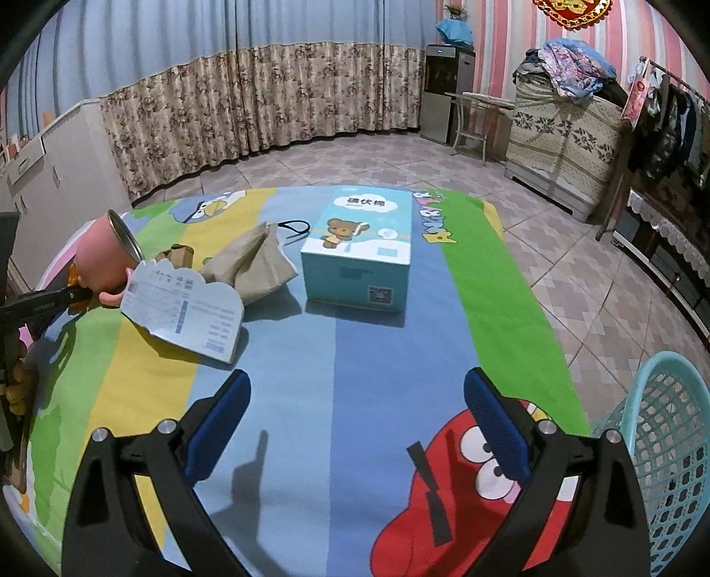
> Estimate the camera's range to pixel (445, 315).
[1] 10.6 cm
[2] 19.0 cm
2
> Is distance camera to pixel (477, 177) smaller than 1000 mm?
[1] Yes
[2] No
2
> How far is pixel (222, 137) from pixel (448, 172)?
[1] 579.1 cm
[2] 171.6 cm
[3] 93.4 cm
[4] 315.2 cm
2
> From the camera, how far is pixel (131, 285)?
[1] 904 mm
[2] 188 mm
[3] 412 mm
2
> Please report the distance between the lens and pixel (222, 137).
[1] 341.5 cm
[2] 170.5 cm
2
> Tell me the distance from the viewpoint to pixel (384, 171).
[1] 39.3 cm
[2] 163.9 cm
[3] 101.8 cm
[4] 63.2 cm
2
